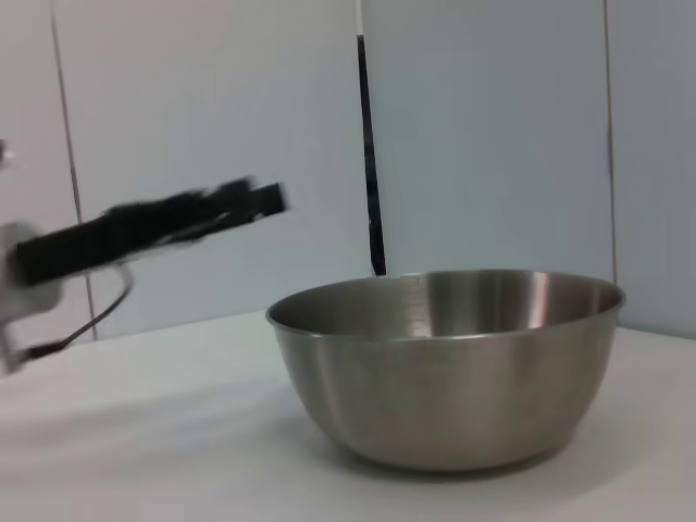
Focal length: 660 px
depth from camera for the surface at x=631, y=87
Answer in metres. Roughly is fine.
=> 0.62 m
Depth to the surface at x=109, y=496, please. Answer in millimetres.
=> 384 mm
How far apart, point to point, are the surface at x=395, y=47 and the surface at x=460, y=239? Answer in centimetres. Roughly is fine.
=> 28 cm
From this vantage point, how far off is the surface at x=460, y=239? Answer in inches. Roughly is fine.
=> 34 in
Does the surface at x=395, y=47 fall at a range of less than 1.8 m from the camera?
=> yep
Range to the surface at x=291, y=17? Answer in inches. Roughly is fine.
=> 36 in
